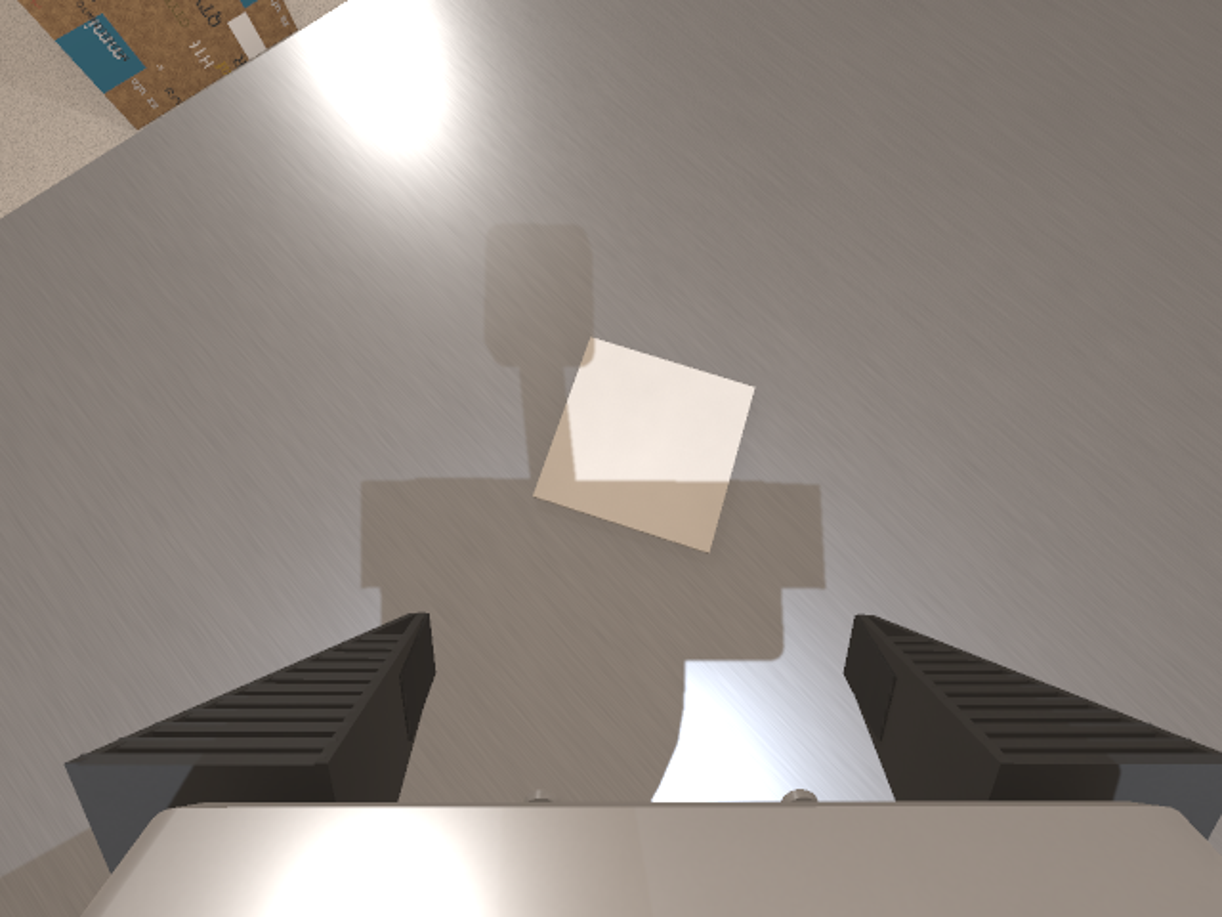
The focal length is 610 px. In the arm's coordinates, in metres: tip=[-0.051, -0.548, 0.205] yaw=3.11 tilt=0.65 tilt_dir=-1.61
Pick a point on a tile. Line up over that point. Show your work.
Tile: at (646, 444)
Spot straight below the gripper: (618, 635)
Error right in the picture ≈ 0.013 m
Error up in the picture ≈ 0.085 m
Picture right, in the arm's axes = (cos(yaw), sin(yaw)) = (cos(3.11), sin(3.11)) = (-1.000, 0.032)
Picture up, in the arm's axes = (-sin(yaw), cos(yaw)) = (-0.032, -1.000)
Move = error right * picture right + error up * picture up = 0.013 * (-1.000, 0.032) + 0.085 * (-0.032, -1.000) = (-0.016, -0.085) m
Target = tip + move = (-0.051, -0.548) + (-0.016, -0.085) = (-0.067, -0.633) m
Distance to move = sqrt((-0.016)^2 + (-0.085)^2) = 0.086 m
Lined up before the move (within 0.02 m)? 0.086 >= 0.02, so no
